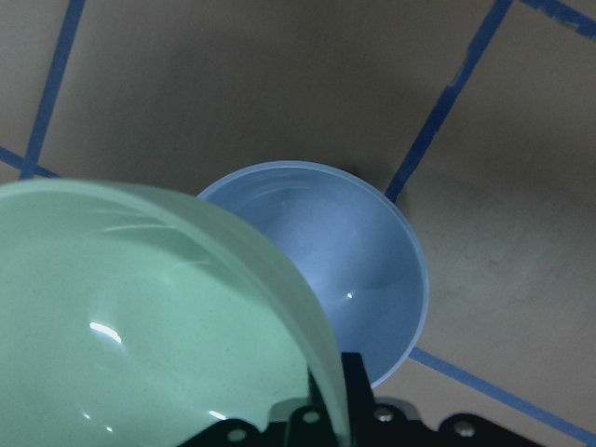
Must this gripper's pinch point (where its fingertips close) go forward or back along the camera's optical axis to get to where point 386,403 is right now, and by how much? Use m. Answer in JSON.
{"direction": "back", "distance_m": 0.041}

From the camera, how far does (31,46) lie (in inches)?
11.25

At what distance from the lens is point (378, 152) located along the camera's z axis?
0.29 m

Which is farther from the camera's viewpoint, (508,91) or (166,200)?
(508,91)

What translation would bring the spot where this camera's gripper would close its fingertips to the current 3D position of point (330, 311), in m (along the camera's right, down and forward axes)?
(0.008, 0.003, 0.143)

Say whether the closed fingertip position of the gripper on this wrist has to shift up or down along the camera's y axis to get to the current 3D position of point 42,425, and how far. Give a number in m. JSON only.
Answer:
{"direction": "down", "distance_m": 0.021}

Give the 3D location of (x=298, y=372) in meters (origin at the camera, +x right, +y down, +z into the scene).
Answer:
(-0.001, 0.057, 0.168)

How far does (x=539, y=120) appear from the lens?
0.27 meters

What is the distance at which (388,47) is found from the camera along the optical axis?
268 mm

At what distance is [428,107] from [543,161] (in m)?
0.08

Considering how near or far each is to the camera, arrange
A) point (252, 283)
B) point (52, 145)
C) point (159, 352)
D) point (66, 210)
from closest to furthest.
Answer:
point (252, 283) → point (66, 210) → point (159, 352) → point (52, 145)

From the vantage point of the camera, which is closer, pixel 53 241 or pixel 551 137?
pixel 53 241

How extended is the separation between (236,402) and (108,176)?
19.8cm

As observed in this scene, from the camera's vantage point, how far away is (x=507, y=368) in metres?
0.32

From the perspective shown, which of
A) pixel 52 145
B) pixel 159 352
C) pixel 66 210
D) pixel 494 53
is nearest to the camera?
pixel 66 210

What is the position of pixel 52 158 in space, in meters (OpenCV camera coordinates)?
(-0.176, -0.047, 0.306)

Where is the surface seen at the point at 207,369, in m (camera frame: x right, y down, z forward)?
(-0.039, 0.060, 0.180)

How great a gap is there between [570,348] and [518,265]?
79mm

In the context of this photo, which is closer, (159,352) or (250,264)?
(250,264)

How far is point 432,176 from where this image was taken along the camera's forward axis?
11.31 inches

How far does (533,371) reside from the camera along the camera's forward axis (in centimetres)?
32.2

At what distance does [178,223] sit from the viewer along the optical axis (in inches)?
5.08

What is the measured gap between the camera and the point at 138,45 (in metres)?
0.28

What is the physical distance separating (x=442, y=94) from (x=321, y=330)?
19.4cm

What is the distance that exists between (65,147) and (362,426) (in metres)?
0.28

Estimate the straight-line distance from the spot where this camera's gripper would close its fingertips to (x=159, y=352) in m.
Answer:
0.07

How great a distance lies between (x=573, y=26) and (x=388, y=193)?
14.6 cm
